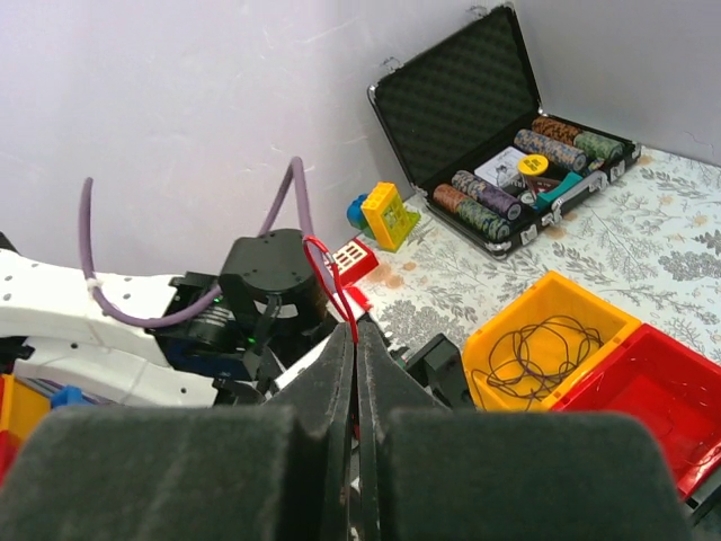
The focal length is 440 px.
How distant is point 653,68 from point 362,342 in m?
0.741

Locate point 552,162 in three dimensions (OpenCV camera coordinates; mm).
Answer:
(327, -192, 752)

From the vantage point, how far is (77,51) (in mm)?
567

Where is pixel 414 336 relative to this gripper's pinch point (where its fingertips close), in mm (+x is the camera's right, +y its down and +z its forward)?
(80, 71, 506)

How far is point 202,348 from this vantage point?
0.344 metres

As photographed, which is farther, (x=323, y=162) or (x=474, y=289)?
(x=323, y=162)

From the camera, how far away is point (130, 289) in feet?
1.204

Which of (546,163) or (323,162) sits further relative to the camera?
(323,162)

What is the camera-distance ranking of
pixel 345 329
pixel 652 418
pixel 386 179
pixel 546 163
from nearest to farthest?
pixel 345 329 → pixel 652 418 → pixel 546 163 → pixel 386 179

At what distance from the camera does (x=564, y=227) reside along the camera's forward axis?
686 millimetres

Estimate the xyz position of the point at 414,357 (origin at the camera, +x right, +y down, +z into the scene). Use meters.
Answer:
(0.034, 0.052, 0.282)

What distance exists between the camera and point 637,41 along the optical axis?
63.1 cm

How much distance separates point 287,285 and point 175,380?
11.58 inches

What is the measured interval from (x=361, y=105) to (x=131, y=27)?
0.374 metres

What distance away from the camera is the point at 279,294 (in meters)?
0.277

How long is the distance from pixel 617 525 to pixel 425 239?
2.512 ft

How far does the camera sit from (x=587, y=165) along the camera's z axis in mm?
713

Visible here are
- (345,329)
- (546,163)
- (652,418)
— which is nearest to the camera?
(345,329)

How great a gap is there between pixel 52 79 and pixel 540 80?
0.790 metres

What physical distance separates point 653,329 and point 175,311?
0.460 metres

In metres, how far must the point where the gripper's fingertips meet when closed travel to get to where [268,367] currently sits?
0.201

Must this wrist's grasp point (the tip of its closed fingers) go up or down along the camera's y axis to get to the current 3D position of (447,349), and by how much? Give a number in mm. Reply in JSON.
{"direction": "down", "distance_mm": 28}

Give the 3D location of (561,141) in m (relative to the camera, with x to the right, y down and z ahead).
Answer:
(0.349, -0.233, 0.764)

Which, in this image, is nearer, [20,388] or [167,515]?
[167,515]

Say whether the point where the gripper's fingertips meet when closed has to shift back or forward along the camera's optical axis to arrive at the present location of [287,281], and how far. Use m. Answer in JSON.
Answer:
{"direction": "forward", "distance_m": 0.130}

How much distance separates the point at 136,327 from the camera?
1.143 ft

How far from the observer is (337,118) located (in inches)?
31.03
